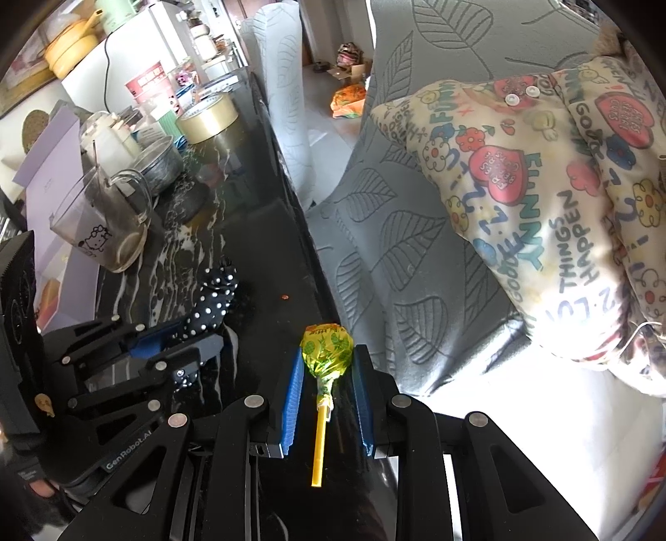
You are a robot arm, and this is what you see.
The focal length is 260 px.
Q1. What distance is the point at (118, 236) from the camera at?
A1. Somewhere near 7.8 inches.

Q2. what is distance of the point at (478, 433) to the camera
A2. 2.2 inches from the camera.

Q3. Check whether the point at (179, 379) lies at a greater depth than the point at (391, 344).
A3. No.

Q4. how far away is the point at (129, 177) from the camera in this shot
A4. 7.2 inches from the camera.

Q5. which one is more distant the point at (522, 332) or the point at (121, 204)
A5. the point at (121, 204)

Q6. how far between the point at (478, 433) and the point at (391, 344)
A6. They're about 11.2 inches apart.

